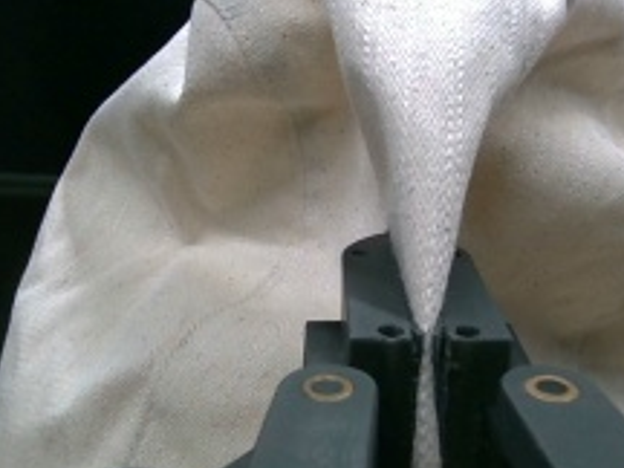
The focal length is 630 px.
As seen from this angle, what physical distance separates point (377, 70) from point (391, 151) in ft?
0.041

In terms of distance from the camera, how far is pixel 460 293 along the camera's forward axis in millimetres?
90

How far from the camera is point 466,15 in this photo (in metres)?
0.098

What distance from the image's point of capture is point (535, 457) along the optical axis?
0.198 feet

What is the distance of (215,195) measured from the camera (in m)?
0.168

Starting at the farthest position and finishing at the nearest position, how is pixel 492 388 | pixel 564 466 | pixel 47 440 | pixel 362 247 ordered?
pixel 47 440, pixel 362 247, pixel 492 388, pixel 564 466

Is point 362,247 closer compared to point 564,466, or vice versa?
point 564,466

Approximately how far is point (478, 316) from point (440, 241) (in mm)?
13

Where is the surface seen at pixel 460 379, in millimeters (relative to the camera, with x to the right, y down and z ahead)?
(19, 18, 78)

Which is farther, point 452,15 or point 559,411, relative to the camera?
point 452,15

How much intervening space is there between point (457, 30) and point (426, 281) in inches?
1.56

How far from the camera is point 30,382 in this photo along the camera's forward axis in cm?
17.0

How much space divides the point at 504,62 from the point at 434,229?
0.102 feet

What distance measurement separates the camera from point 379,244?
11.5 centimetres

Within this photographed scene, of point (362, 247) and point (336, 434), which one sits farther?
point (362, 247)

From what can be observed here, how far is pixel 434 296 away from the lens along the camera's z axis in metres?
0.088

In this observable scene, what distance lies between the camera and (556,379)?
0.071 m

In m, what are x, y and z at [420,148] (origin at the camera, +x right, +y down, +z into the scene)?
(0.016, -0.013, 0.092)

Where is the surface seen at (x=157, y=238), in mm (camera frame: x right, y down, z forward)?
(-42, 1, 173)

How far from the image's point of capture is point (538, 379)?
71mm

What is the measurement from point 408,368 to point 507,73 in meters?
0.051

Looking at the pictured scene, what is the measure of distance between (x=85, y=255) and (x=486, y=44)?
0.415 ft

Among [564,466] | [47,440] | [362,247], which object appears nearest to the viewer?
[564,466]
